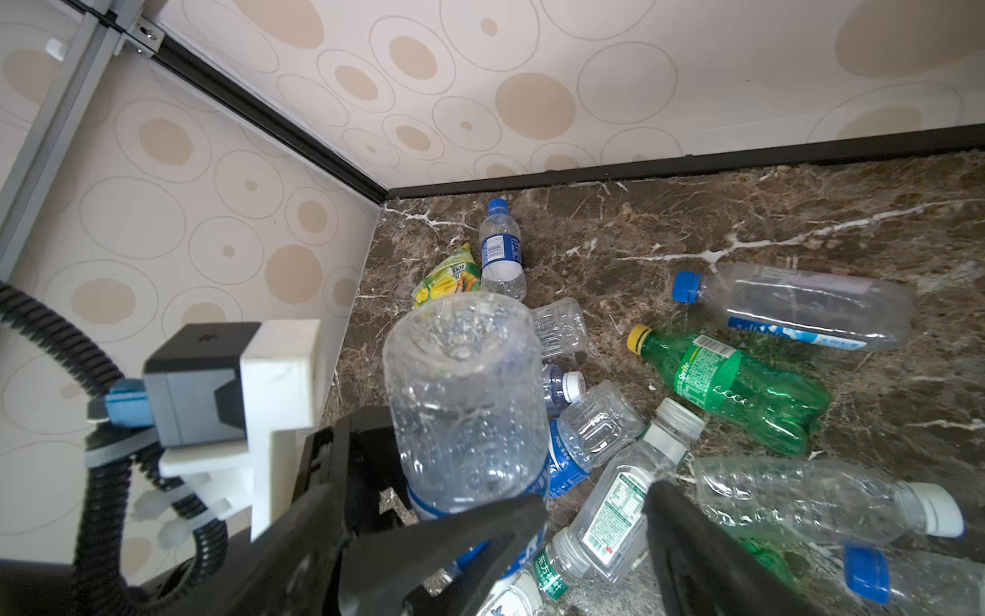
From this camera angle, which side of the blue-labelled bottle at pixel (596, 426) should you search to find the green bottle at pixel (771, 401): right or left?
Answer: right
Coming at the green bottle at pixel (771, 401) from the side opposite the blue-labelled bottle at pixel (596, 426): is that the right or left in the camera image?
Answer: right
